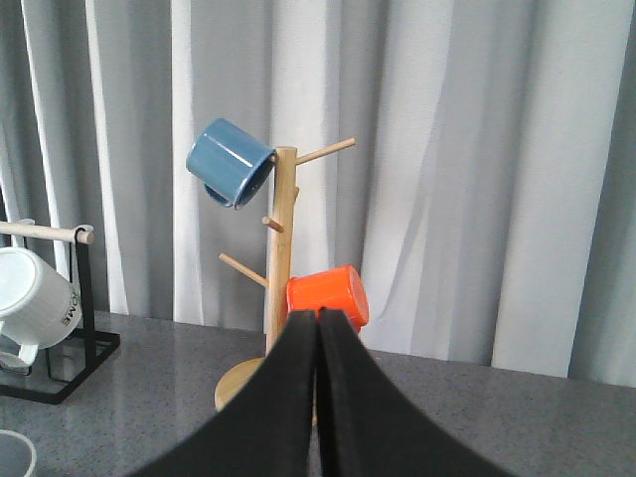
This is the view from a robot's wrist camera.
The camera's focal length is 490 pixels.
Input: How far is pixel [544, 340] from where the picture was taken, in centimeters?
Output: 63.2 cm
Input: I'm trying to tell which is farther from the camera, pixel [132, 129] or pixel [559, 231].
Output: pixel [132, 129]
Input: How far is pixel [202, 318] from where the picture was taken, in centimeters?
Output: 71.8 cm
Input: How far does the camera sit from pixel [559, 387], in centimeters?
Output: 62.6 cm
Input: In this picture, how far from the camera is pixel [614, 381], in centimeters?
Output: 64.0 cm
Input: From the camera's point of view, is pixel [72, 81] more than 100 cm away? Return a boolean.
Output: false
